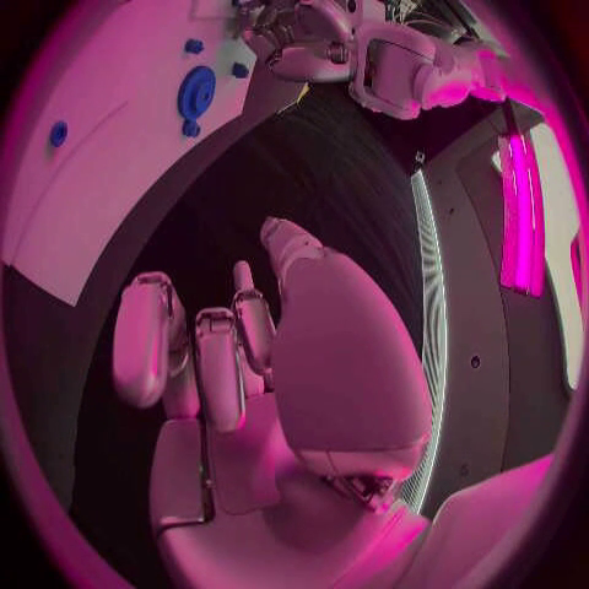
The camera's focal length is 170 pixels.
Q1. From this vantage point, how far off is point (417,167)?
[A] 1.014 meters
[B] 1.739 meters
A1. [B]

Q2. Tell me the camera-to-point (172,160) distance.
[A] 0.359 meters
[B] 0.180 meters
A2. [B]

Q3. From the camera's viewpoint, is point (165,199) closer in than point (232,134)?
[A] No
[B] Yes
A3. [B]

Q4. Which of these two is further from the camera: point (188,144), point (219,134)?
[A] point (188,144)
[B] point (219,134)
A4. [B]

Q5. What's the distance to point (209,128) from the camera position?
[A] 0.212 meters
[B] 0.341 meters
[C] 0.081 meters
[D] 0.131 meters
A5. [A]

